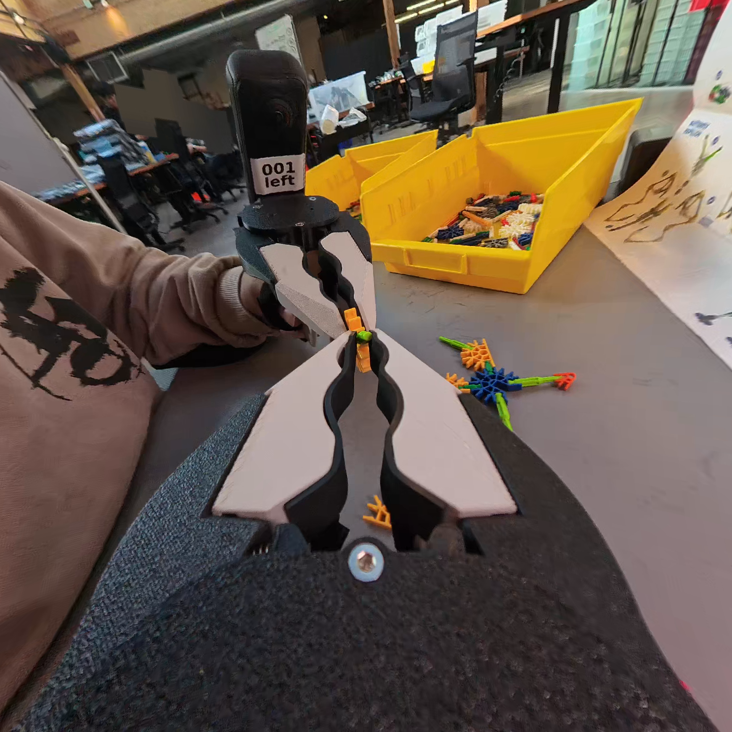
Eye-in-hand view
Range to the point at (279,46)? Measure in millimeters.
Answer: ~1679 millimeters
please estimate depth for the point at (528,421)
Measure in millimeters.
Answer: ~215 millimeters
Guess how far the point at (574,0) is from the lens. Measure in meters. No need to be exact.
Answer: ~2.07 meters
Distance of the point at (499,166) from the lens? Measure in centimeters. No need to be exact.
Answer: ~49 centimeters
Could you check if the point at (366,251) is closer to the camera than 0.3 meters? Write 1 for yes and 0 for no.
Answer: 1
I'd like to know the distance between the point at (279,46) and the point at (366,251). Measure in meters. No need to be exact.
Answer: ~2.27 meters
